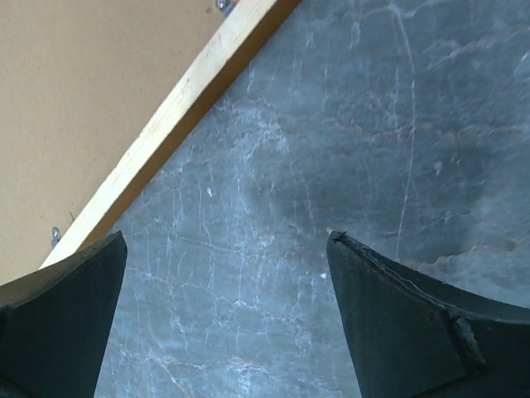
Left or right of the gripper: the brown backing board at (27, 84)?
left

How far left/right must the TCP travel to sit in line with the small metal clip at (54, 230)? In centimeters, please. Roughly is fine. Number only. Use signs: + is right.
-13

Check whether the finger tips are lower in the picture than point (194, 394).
no

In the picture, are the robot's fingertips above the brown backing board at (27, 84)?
no

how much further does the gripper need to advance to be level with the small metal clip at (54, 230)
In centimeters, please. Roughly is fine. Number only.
7

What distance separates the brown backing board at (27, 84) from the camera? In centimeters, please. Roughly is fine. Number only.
26

